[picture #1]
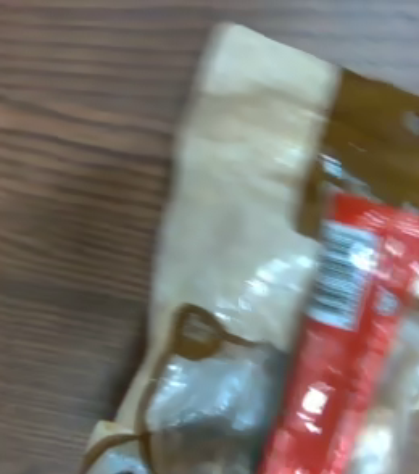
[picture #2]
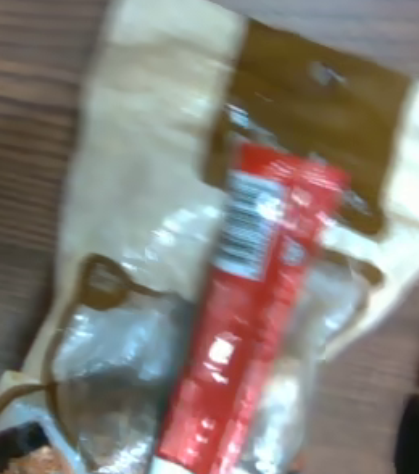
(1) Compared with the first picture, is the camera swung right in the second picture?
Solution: Yes.
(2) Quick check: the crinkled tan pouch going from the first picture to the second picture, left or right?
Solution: Left.
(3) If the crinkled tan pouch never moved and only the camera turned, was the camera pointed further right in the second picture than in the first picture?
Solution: Yes.
